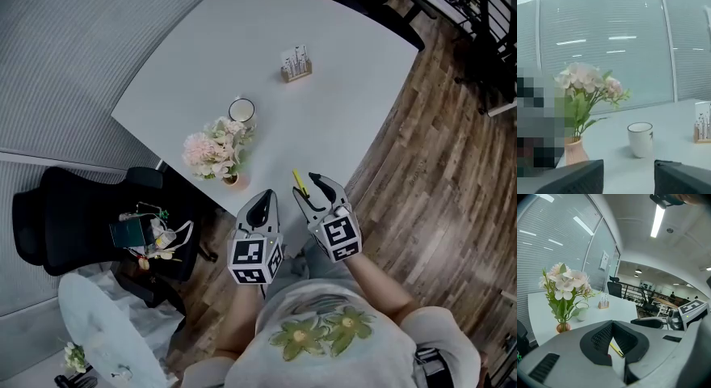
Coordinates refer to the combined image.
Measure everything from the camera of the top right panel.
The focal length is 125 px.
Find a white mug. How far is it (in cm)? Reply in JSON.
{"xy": [640, 139], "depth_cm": 35.1}
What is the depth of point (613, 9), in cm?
92.0
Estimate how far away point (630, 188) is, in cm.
25.4
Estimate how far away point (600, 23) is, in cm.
91.9
